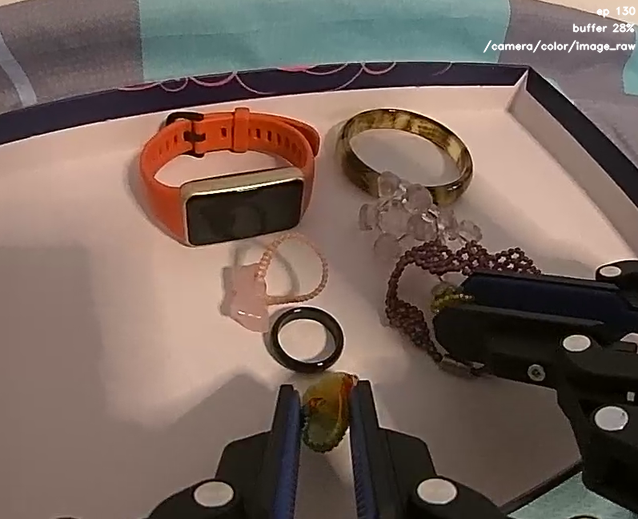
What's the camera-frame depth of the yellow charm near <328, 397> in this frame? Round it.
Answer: Its depth is about 12 cm.
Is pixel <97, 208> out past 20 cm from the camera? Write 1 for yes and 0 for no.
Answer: 0
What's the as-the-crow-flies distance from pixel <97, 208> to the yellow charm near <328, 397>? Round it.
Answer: Close to 11 cm.
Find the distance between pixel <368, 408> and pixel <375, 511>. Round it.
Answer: About 3 cm apart.
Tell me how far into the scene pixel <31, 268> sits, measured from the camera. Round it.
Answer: Estimated at 15 cm.
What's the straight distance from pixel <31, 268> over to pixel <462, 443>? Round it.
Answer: I get 15 cm.
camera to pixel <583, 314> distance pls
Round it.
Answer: 12 cm.
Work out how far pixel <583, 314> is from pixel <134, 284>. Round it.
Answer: About 14 cm, straight-line.
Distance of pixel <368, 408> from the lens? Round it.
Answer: Close to 11 cm.
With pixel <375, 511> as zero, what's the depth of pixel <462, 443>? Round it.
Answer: By about 6 cm.
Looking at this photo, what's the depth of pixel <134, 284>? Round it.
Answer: I'd estimate 15 cm.
